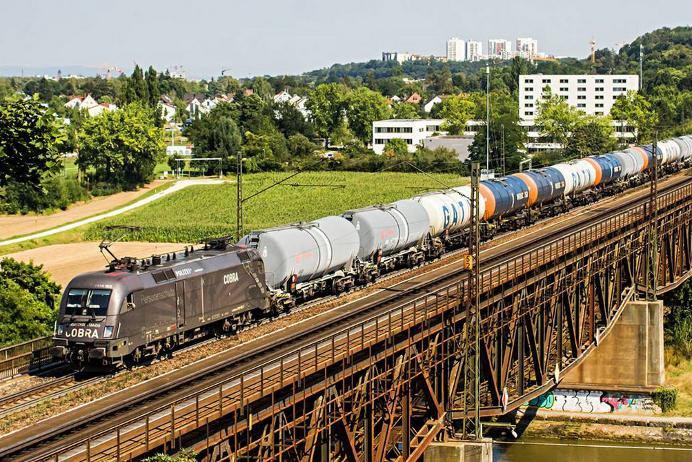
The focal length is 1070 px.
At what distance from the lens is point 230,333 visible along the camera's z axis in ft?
127

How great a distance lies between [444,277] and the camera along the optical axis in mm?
48260

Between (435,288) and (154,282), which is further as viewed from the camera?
(435,288)

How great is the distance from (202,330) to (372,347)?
838 cm

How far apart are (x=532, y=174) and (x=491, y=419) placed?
75.9 feet

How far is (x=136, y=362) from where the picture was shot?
34.3 meters

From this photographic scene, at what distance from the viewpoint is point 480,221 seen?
63754 millimetres

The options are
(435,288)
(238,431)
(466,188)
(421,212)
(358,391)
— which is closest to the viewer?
(238,431)

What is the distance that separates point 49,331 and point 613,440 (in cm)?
3012

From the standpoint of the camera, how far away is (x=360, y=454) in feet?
101

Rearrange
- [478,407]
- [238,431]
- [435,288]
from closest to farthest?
[238,431] < [478,407] < [435,288]

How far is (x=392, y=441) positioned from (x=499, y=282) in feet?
35.8

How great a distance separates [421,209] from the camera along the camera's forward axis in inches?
2177

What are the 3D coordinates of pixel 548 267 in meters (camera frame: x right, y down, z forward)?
(9.14, 1.65, 47.95)

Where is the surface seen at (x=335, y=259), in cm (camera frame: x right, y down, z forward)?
(-44, 122, 4613)

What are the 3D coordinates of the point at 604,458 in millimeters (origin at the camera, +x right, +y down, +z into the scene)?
(13222, 11635, 54349)

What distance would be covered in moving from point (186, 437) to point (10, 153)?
29.2 feet

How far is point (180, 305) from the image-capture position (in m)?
35.6

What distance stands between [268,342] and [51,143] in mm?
19297

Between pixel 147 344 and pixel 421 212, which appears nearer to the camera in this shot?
pixel 147 344

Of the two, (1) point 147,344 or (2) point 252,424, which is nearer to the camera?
(2) point 252,424

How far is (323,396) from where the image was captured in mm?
27501

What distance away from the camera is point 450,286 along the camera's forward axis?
41.5 metres
